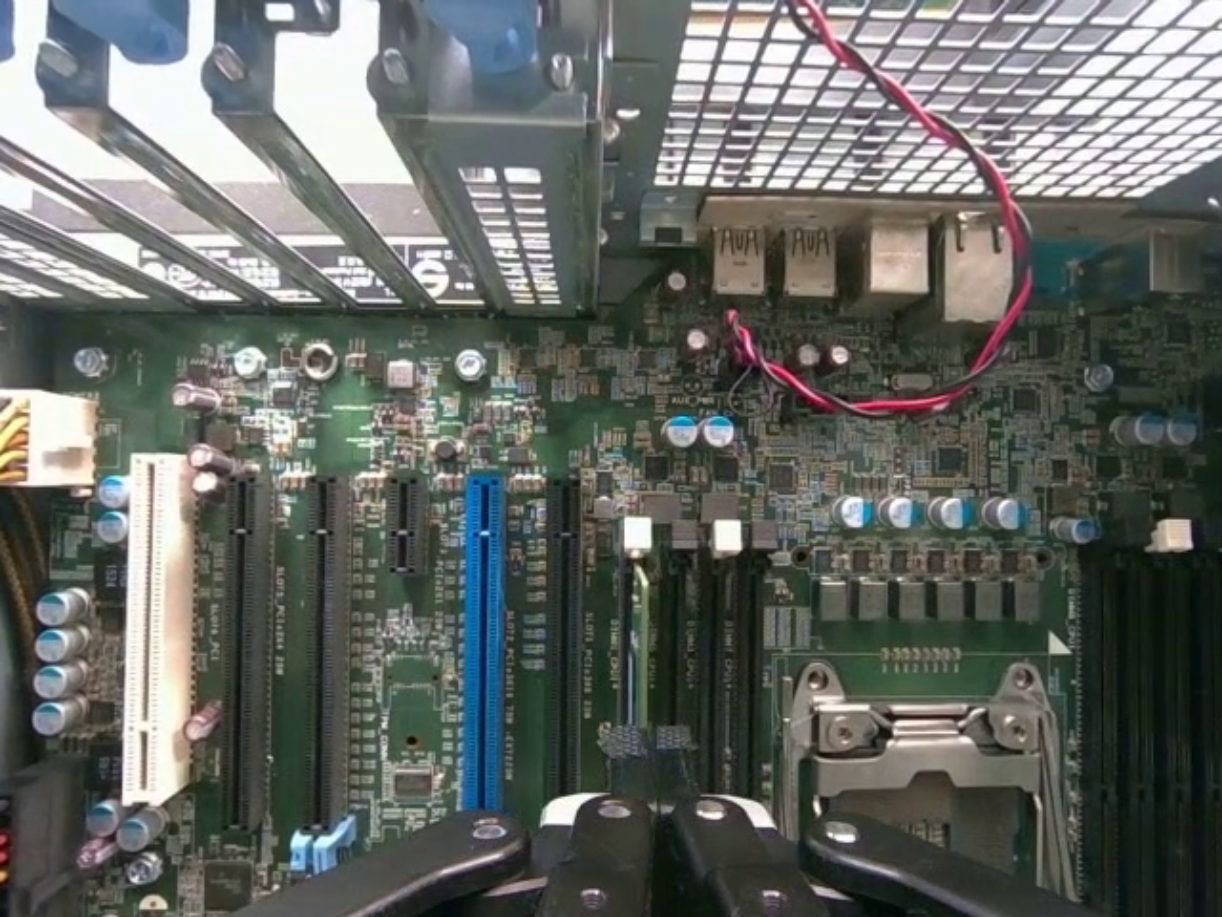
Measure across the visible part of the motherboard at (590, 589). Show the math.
Actual size ≈ 26.3 cm
Opposite edges: (92, 603), (1081, 577)
Apparent size = sqrt((1081 - 92)^2 + (603 - 577)^2) = 989 px
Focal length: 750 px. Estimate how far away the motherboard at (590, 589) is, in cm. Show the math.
Distance from the camera = focal length * actual size / apparent size = 750 * 26.3 / 989 = 19.9 cm
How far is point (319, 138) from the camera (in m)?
0.102
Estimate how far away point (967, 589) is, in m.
0.198
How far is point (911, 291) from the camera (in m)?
0.175
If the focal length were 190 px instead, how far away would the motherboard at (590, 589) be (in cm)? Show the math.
Distance from the camera = focal length * actual size / apparent size = 190 * 26.3 / 989 = 5.1 cm
